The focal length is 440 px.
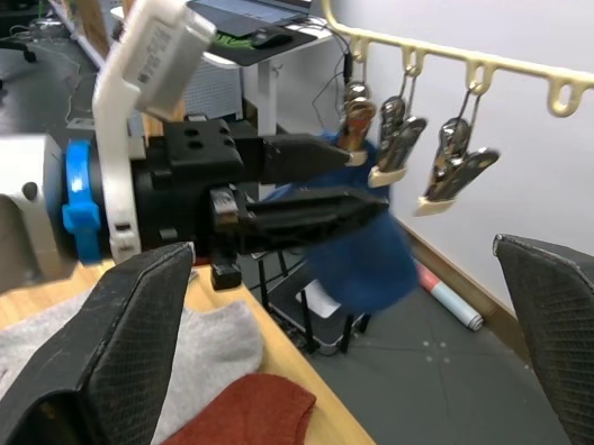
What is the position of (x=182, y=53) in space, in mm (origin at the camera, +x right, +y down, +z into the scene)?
(-41, -61, 156)

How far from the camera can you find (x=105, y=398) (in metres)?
0.064

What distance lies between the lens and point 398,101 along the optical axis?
212mm

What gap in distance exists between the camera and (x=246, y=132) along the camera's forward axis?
210 millimetres

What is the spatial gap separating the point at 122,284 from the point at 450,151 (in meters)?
0.176

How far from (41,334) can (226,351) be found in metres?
0.151

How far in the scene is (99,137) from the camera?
161 millimetres

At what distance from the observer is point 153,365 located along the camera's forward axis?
81 mm

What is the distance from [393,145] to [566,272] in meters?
0.152

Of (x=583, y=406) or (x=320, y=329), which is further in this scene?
(x=320, y=329)

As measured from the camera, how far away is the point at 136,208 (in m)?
0.173

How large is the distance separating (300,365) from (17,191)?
26.9 cm

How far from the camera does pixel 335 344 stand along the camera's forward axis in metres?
1.056

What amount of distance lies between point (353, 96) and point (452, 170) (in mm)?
62

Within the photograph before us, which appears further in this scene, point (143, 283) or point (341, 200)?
point (341, 200)

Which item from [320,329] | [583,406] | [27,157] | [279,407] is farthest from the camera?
[320,329]

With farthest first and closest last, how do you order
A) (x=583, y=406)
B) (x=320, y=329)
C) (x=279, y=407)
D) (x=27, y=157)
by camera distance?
(x=320, y=329) → (x=279, y=407) → (x=27, y=157) → (x=583, y=406)

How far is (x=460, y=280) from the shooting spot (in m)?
1.180

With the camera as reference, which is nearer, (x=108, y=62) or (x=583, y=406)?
(x=583, y=406)

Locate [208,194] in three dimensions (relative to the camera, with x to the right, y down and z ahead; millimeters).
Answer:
(-36, -11, 178)

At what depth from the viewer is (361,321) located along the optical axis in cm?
110.6

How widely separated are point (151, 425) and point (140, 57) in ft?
0.394

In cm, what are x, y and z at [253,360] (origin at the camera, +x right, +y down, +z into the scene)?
(-3.5, 11.2, 36.1)
